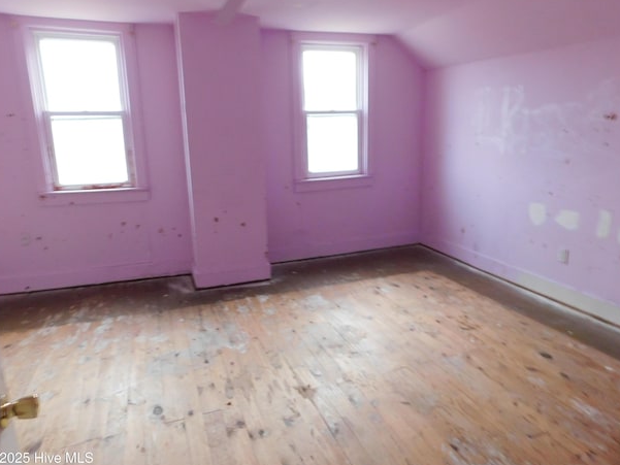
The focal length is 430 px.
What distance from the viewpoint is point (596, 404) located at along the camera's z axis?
6.94ft

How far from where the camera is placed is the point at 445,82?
14.4 feet

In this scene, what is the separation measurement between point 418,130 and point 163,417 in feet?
12.8

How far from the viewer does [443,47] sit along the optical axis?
13.2 ft

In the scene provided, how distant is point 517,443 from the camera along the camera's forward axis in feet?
6.17

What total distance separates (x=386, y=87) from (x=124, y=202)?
2.86 m

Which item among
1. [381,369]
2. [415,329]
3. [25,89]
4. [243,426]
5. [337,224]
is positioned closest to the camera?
[243,426]

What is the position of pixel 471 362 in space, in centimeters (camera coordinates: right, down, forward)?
(96, 77, 253)

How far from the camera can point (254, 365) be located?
2.58 metres

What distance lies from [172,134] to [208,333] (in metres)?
1.94

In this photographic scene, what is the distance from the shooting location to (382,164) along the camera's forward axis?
15.5 feet

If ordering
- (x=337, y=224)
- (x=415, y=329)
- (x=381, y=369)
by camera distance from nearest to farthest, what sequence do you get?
(x=381, y=369) → (x=415, y=329) → (x=337, y=224)

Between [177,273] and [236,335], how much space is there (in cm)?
148

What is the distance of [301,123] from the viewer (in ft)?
14.1

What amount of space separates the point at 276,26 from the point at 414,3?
1252 mm

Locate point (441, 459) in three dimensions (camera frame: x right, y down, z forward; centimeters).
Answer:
(55, 96, 181)

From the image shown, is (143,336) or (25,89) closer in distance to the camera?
(143,336)

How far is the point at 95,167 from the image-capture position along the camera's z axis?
3.88m

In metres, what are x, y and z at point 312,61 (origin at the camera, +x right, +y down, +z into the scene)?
(0.02, -1.70, 4.30)

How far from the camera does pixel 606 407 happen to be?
2.09 metres

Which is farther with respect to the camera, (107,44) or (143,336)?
(107,44)

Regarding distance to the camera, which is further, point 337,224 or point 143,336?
point 337,224

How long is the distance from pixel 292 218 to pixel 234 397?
2418mm
